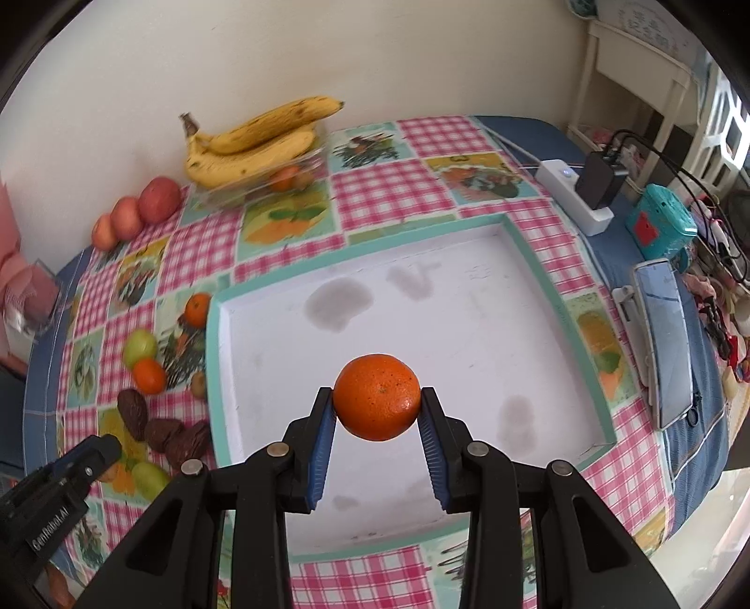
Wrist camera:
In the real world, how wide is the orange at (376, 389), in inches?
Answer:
1.4
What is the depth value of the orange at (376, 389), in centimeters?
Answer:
10.5
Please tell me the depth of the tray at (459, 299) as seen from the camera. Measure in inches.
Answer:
9.6
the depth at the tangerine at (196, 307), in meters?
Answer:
0.243
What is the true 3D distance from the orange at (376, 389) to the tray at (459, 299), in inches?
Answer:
6.5
